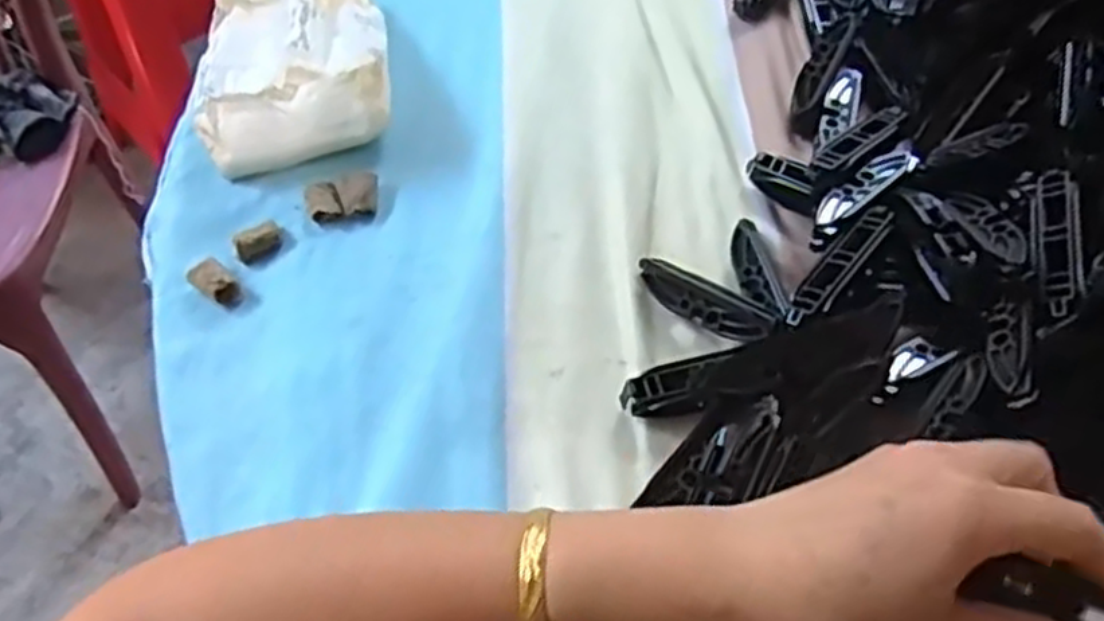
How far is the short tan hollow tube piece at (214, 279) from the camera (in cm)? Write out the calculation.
Edge pixels: (191, 268), (239, 302)
Actual span: about 2.9 cm
Apparent span = sqrt((239 - 191)^2 + (302 - 268)^2) = 59 px
Focal length: about 940 px
Depth = focal length * actual span / apparent span = 940 * 2.9 / 59 = 46.2 cm
